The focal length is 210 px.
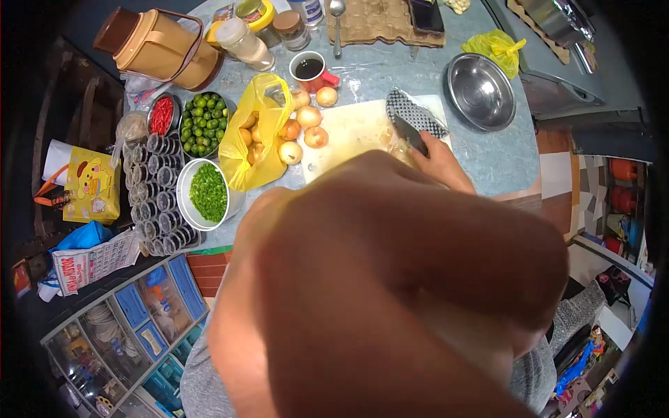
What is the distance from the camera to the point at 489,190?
0.45 metres

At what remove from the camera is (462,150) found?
0.44 meters

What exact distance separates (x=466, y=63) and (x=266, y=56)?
1.648ft

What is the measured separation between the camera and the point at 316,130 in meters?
0.41

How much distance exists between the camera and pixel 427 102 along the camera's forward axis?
1.340 ft

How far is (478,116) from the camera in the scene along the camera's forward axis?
0.41m

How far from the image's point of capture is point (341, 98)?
1.459 feet

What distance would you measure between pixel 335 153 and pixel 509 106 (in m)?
0.49

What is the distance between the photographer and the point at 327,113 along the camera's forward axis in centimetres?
44.2

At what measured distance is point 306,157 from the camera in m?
0.47

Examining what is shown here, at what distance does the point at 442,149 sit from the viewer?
325 millimetres

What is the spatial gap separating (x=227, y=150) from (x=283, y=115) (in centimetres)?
11.9

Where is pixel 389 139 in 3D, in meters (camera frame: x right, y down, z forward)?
(0.117, -0.161, 0.433)

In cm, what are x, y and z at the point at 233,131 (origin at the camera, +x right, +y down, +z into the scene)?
(-17.6, -14.2, 32.2)

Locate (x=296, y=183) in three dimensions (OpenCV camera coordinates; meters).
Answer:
(-0.092, -0.070, 0.498)

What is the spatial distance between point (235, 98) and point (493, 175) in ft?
2.33
